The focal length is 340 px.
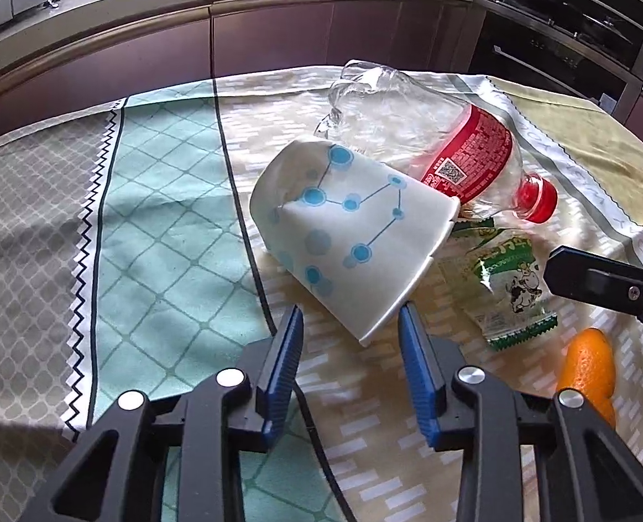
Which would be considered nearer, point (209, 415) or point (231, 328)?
point (209, 415)

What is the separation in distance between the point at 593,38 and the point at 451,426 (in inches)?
72.19

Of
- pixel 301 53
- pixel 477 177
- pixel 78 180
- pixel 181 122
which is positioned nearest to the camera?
pixel 477 177

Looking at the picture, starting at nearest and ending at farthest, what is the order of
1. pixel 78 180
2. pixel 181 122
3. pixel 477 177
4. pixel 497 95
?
pixel 477 177 → pixel 78 180 → pixel 181 122 → pixel 497 95

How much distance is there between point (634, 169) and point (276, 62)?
2.296ft

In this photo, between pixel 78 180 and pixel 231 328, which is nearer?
pixel 231 328

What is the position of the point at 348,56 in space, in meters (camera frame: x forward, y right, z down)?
(0.802, 0.066, -0.554)

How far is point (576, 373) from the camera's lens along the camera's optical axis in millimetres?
122

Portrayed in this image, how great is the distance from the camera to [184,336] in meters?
0.136

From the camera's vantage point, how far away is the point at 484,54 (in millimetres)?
1287

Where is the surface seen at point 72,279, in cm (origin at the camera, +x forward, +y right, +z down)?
(14.2, -13.0, 1.3)

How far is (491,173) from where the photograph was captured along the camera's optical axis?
0.156 meters

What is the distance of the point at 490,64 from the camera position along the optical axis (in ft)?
4.239

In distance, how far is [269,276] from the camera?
6.32 inches

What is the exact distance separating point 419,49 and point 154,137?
1.221 metres

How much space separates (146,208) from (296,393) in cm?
13.3

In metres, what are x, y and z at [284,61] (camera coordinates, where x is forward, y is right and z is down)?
(0.651, -0.089, -0.433)

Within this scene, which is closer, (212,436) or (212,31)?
(212,436)

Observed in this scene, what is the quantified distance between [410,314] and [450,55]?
66.16 inches

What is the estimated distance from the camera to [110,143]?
0.213m

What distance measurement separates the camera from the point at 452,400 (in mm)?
73

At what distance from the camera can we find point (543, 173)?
255 millimetres

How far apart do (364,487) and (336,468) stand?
0.041 ft
